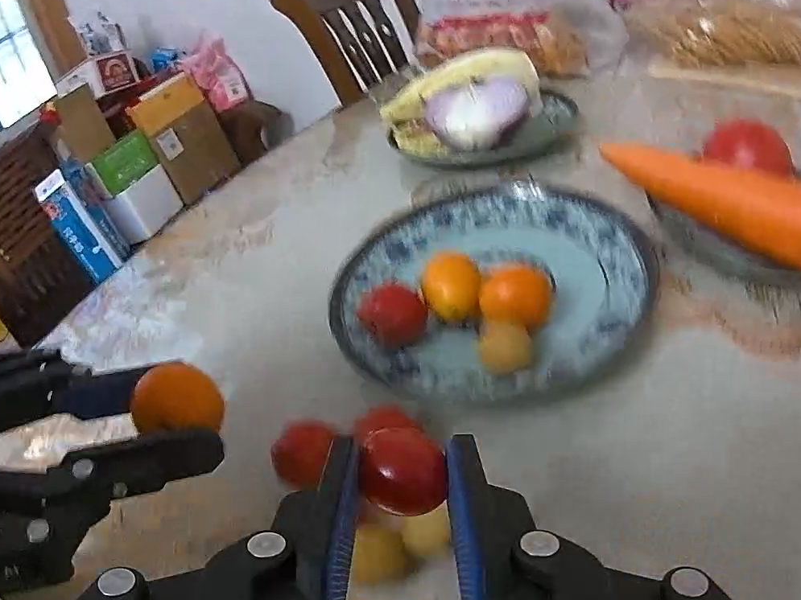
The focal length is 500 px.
Q: Up or down: where is the blue-patterned plate @ column 599, row 260 in the image relative to the cherry tomato @ column 402, row 466?
A: up
Q: which way does the small red fruit @ column 394, row 310 need to move to get to the blue-patterned plate @ column 599, row 260? left or right?
A: right
Q: Going by the photo, to move the cherry tomato @ column 402, row 466 to where the blue-patterned plate @ column 599, row 260 is, would you go right or left?
A: right
